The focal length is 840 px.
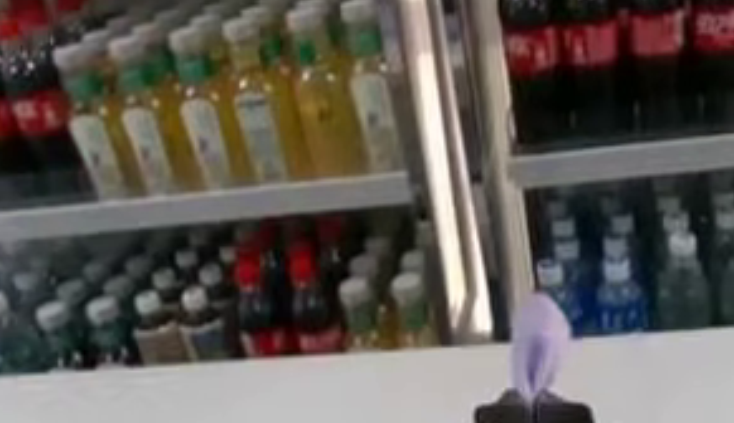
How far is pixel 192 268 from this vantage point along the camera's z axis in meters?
1.265

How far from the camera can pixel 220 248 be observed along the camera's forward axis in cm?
132.0

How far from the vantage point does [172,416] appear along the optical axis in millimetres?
463

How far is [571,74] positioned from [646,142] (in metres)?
0.117

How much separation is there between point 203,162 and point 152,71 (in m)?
0.124

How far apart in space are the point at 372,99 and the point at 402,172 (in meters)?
0.092

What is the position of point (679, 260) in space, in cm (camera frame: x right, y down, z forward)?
(37.2, 5.8, 95.0)

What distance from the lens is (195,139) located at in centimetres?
107.1

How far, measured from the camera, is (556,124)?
960 millimetres

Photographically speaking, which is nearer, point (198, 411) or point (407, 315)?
point (198, 411)

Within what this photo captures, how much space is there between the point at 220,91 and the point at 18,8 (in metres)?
0.367

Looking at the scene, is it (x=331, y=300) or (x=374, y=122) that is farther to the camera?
(x=331, y=300)

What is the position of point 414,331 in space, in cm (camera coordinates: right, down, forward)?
(6.5, 15.6, 108.8)

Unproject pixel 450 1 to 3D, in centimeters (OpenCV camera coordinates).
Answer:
(8.6, -21.2, 84.8)

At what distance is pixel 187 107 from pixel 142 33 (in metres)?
0.117

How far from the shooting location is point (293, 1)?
3.730 feet

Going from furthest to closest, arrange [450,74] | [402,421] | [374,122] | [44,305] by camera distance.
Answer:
[44,305], [374,122], [450,74], [402,421]

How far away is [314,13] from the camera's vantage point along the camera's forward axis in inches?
39.60

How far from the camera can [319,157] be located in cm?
104.7

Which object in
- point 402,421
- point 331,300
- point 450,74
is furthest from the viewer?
point 331,300

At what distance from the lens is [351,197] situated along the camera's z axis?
101.9 centimetres

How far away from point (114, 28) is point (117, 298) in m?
0.365

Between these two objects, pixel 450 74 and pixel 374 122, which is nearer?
pixel 450 74
